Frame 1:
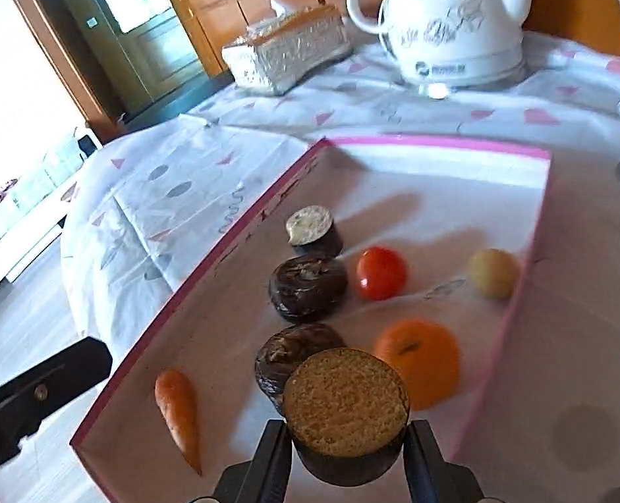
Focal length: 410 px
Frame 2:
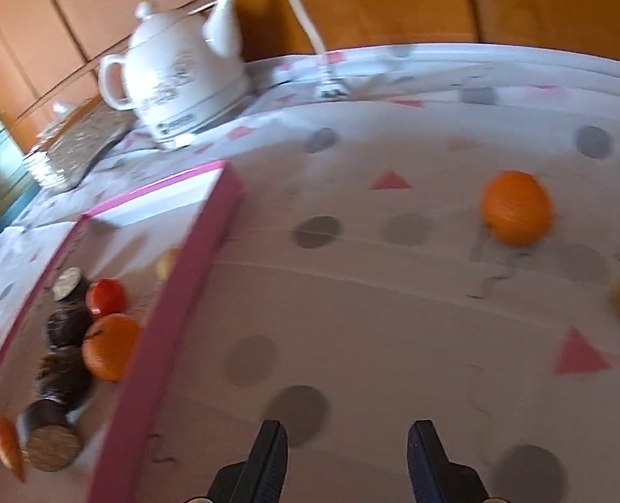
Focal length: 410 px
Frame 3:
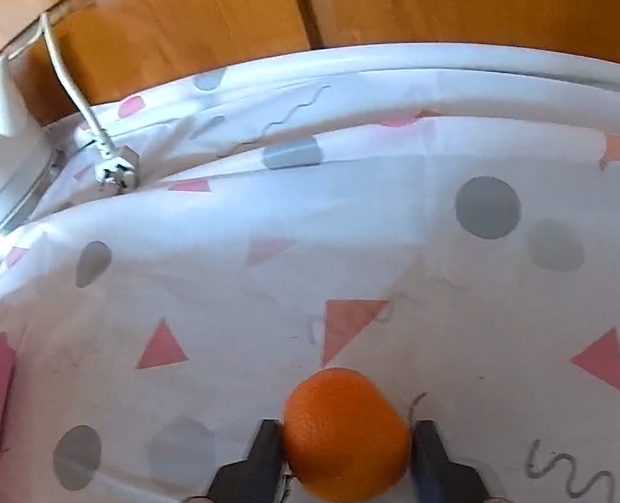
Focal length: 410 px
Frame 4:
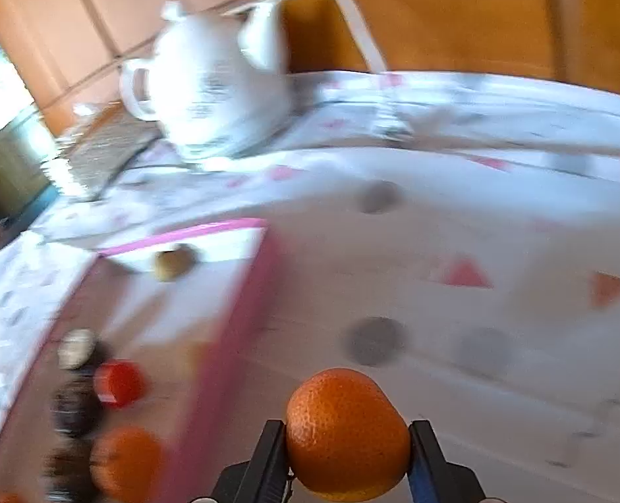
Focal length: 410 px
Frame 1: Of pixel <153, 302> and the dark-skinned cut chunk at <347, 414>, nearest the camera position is the dark-skinned cut chunk at <347, 414>.
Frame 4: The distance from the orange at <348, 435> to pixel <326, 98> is 41.6 cm.
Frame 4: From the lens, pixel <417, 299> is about 20.8 cm away.
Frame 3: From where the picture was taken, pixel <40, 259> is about 22.9 cm away.
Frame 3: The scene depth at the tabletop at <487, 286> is 15.0 cm.
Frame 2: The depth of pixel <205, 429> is 17.4 cm.
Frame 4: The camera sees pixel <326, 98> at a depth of 44.5 cm.
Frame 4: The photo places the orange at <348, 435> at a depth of 9.4 cm.
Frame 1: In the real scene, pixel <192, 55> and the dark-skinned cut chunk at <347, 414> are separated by 433.3 cm, point to point.
